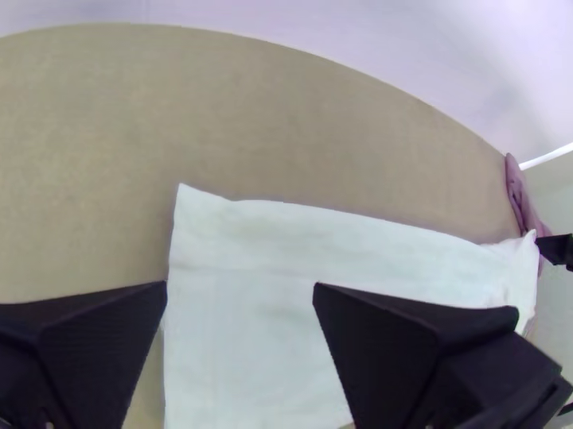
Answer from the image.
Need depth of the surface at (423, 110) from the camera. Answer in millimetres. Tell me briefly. The estimated depth of the surface at (423, 110) from the camera is 359 mm.
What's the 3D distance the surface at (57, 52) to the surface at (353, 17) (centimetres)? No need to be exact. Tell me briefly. Measured in 3D, the distance from the surface at (57, 52) to the surface at (353, 17) is 35 cm.
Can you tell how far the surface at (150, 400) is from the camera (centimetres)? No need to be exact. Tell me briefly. Looking through the camera, the surface at (150, 400) is about 14 cm away.
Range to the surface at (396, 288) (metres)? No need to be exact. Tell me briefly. The surface at (396, 288) sits 0.24 m from the camera.
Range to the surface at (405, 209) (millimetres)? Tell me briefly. The depth of the surface at (405, 209) is 285 mm.
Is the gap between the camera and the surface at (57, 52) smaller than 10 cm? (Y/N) N.
